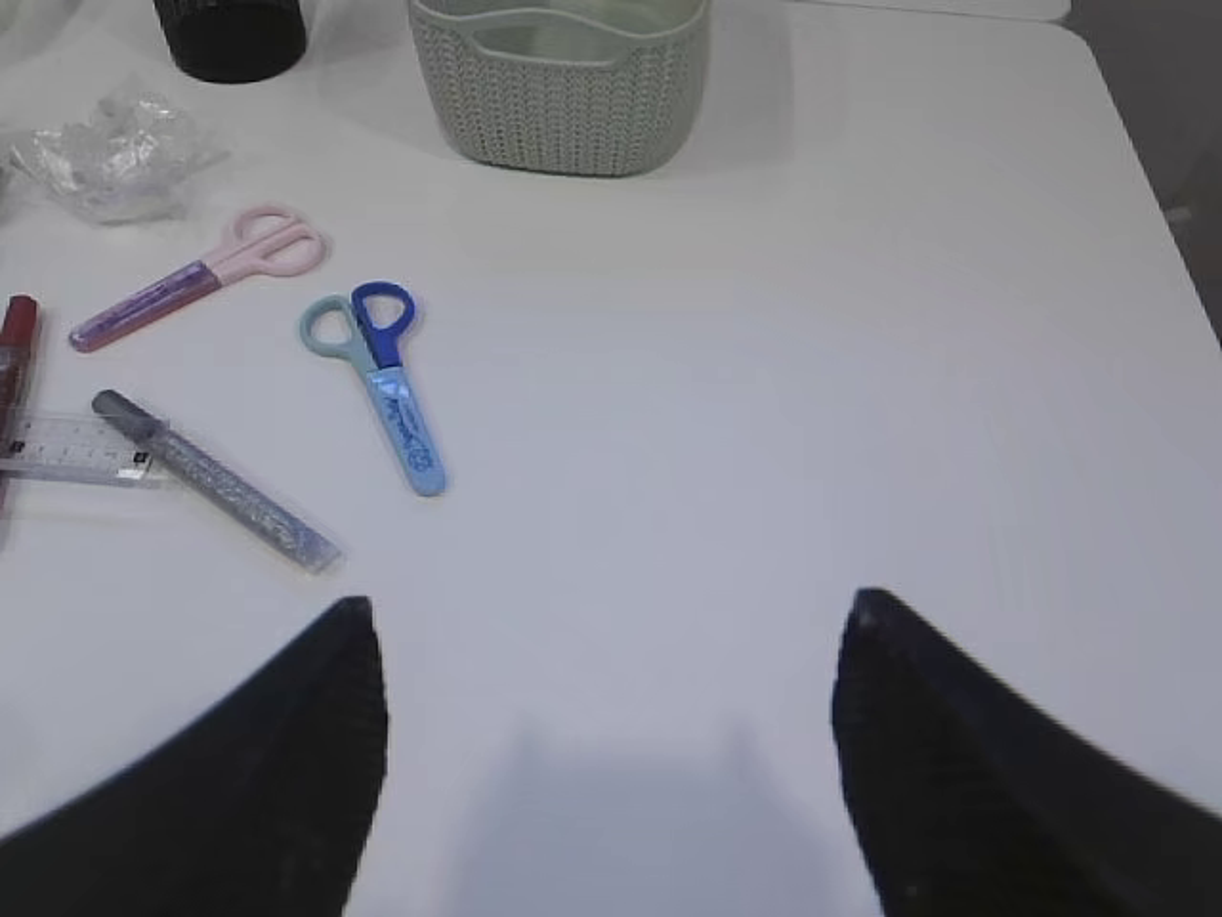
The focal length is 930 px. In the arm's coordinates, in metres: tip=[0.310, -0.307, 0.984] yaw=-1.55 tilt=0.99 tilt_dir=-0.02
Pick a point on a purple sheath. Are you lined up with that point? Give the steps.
Purple sheath: at (188, 285)
Where the gripper would land if it went straight down: (551, 861)
Offset right in the picture ≈ -0.177 m
Offset up in the picture ≈ 0.253 m
Picture right, in the arm's axes = (cos(yaw), sin(yaw)) = (cos(-1.55), sin(-1.55)) = (0.021, -1.000)
Picture up, in the arm's axes = (-sin(yaw), cos(yaw)) = (1.000, 0.021)
Move = offset right * picture right + offset up * picture up = -0.177 * (0.021, -1.000) + 0.253 * (1.000, 0.021) = (0.249, 0.182) m
Goal = tip + move = (0.310, -0.307) + (0.249, 0.182) = (0.559, -0.125) m
Length of the move = sqrt(0.249^2 + 0.182^2) = 0.308 m
Lined up (within 0.02 m)? 0.308 >= 0.02, so no
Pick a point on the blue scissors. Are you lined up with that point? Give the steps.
Blue scissors: at (371, 348)
Where the gripper would land if it went straight down: (551, 861)
Offset right in the picture ≈ -0.087 m
Offset up in the picture ≈ 0.216 m
Picture right, in the arm's axes = (cos(yaw), sin(yaw)) = (cos(-1.55), sin(-1.55)) = (0.021, -1.000)
Picture up, in the arm's axes = (-sin(yaw), cos(yaw)) = (1.000, 0.021)
Move = offset right * picture right + offset up * picture up = -0.087 * (0.021, -1.000) + 0.216 * (1.000, 0.021) = (0.214, 0.092) m
Goal = tip + move = (0.310, -0.307) + (0.214, 0.092) = (0.524, -0.215) m
Length of the move = sqrt(0.214^2 + 0.092^2) = 0.233 m
Lined up (within 0.02 m)? 0.233 >= 0.02, so no
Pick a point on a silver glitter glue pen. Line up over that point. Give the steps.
Silver glitter glue pen: at (201, 472)
Where the gripper would land if it went straight down: (551, 861)
Offset right in the picture ≈ -0.144 m
Offset up in the picture ≈ 0.145 m
Picture right, in the arm's axes = (cos(yaw), sin(yaw)) = (cos(-1.55), sin(-1.55)) = (0.021, -1.000)
Picture up, in the arm's axes = (-sin(yaw), cos(yaw)) = (1.000, 0.021)
Move = offset right * picture right + offset up * picture up = -0.144 * (0.021, -1.000) + 0.145 * (1.000, 0.021) = (0.142, 0.147) m
Goal = tip + move = (0.310, -0.307) + (0.142, 0.147) = (0.452, -0.160) m
Length of the move = sqrt(0.142^2 + 0.147^2) = 0.204 m
Lined up already (within 0.02 m)? 0.204 >= 0.02, so no
